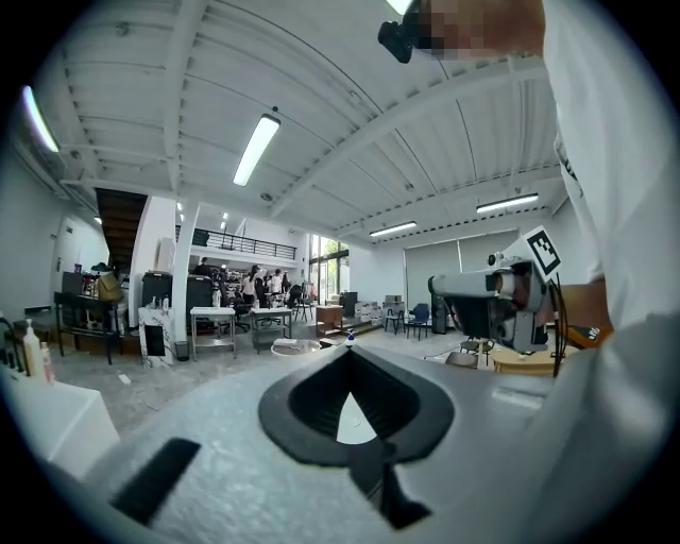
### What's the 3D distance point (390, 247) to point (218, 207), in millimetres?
4606 mm

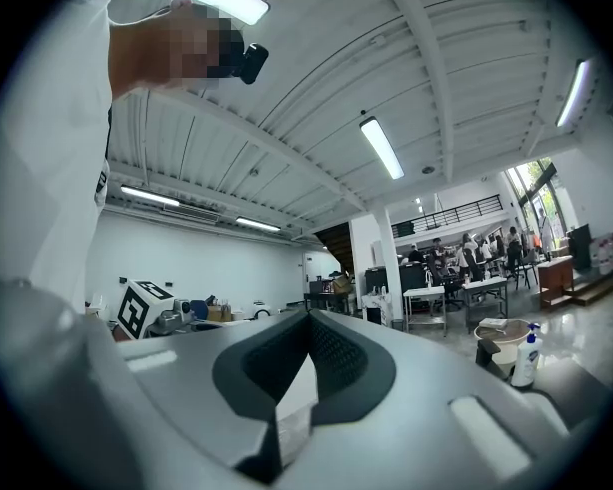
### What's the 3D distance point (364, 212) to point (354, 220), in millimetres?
505 mm

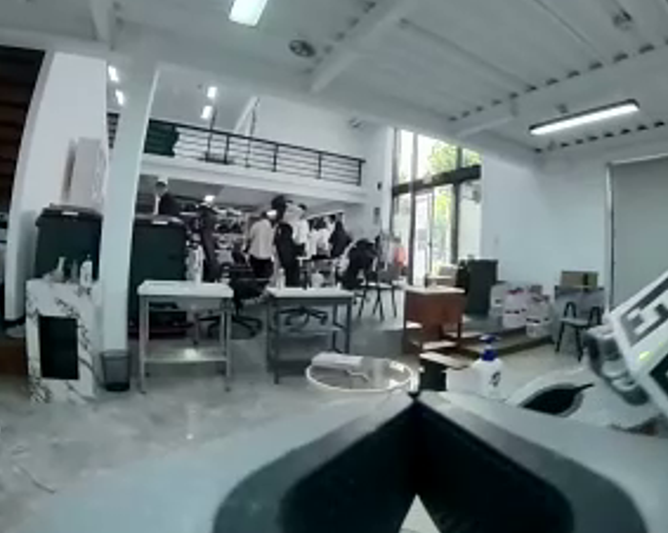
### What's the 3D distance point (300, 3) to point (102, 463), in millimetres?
3045 mm

